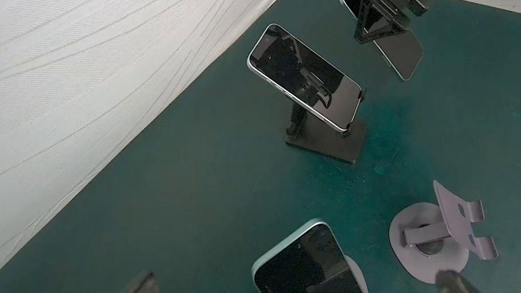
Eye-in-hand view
Using screen coordinates where y increases downward, is the dy needed to move a cursor from the propped phone at <306, 283> to the silver phone at <291, 67> positive or negative?
negative
Treated as a south-up map, would the silver phone at <291, 67> lie to the south of the propped phone at <306, 283>?
yes
If the gripper traveled in a straight line from the camera to each object, which trip would be shorter, the silver phone at <291, 67> or the propped phone at <306, 283>?
the propped phone
